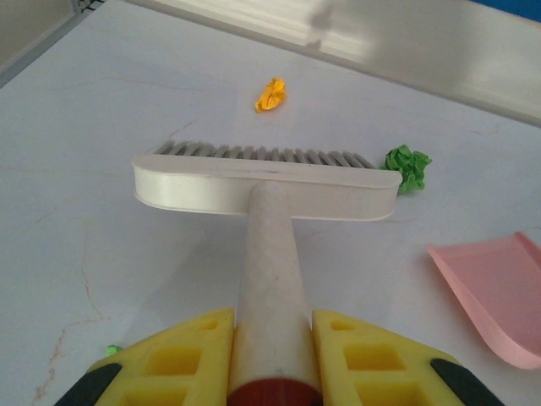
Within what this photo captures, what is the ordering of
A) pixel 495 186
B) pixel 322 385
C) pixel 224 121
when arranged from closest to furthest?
pixel 322 385 → pixel 224 121 → pixel 495 186

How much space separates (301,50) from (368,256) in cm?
38.0

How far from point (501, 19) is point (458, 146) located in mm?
196

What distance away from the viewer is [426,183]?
0.41 metres

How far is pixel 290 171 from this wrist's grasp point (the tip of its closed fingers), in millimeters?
102

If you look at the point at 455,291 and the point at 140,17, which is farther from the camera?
the point at 140,17

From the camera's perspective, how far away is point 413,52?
1.754 feet

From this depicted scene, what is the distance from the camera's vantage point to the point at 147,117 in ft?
1.25

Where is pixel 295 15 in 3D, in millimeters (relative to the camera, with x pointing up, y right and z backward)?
(296, 39, -523)

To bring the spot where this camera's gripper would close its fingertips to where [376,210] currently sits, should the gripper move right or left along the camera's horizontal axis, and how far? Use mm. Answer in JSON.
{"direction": "right", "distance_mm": 57}

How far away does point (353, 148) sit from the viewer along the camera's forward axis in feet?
1.39

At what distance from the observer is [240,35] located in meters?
0.53

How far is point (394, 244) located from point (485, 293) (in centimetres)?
10.2

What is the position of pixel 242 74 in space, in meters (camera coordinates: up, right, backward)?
(0.181, -0.041, -0.468)

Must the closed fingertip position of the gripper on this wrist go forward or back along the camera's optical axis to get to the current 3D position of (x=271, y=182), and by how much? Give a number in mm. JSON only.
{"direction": "forward", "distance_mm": 80}

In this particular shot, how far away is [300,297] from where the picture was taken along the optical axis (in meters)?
0.10

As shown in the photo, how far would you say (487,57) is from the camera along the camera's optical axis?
51.9 centimetres

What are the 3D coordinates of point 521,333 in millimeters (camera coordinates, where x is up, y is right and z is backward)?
(-125, 239, -314)

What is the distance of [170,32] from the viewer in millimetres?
493

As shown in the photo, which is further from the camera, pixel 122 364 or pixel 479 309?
pixel 479 309

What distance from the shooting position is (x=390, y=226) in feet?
1.18

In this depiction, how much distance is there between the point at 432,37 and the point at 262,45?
26.5cm

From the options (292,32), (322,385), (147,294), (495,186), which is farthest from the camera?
(292,32)

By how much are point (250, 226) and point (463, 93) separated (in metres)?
0.58

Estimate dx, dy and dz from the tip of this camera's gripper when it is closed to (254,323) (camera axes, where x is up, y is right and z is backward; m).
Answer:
(0.004, -0.006, 0.008)

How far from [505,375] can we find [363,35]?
486mm

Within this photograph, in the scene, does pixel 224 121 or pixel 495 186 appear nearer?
pixel 224 121
